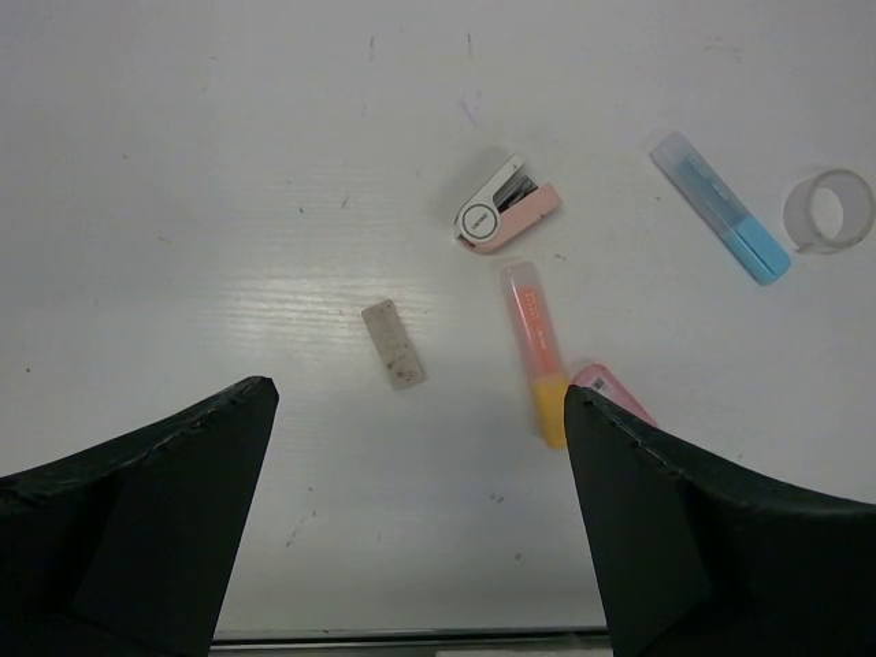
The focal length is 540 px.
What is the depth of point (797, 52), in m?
0.362
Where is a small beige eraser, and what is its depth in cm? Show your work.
Location: (381, 318)
Edge pixels: (376, 304), (410, 385)
Span in the image = sqrt((410 - 376)^2 + (385 - 304)^2) = 88 px
Actual span: about 5.4 cm
Depth = focal length * actual span / span in the image = 540 * 5.4 / 88 = 33.1 cm
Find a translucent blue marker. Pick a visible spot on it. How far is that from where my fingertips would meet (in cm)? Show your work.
Where the fingertips would meet: at (416, 393), depth: about 14.9 cm
Translucent blue marker: at (737, 226), depth: about 34.3 cm
Forward = object depth - fingertip depth = 34.3 - 14.9 = 19.4 cm
Right of the fingertips: about 19.8 cm
Down from the fingertips: about -8.5 cm
Distance = sqrt(forward^2 + right^2 + down^2) = sqrt(19.4^2 + 19.8^2 + (-8.5)^2) = 29.0 cm
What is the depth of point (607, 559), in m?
0.111
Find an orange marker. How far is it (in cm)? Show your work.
Location: (522, 284)
Edge pixels: (517, 264), (565, 445)
Span in the image = sqrt((565 - 517)^2 + (445 - 264)^2) = 187 px
Actual span: about 11.6 cm
Depth = focal length * actual span / span in the image = 540 * 11.6 / 187 = 33.5 cm
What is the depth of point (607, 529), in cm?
11.1
